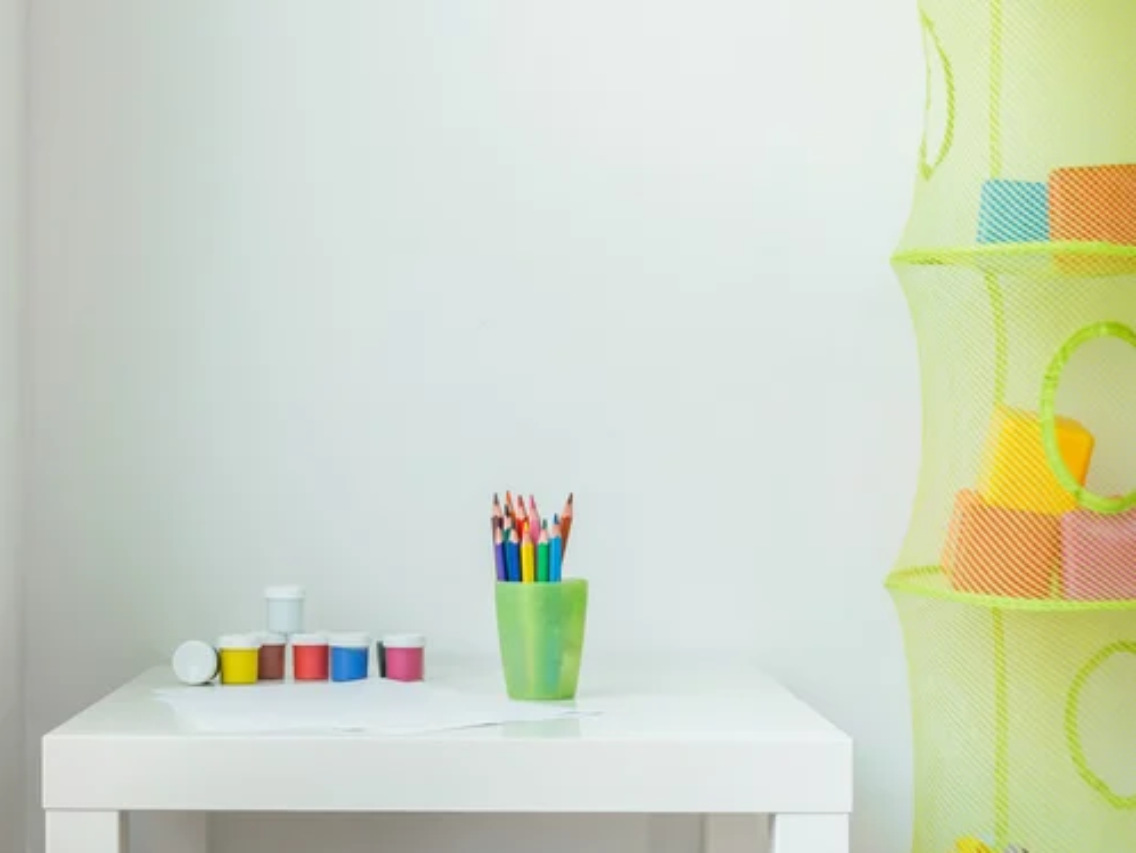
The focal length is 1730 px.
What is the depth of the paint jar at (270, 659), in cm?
154.3
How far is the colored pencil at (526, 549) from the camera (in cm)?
141.6
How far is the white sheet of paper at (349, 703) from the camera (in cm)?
136.5
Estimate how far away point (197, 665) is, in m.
1.50
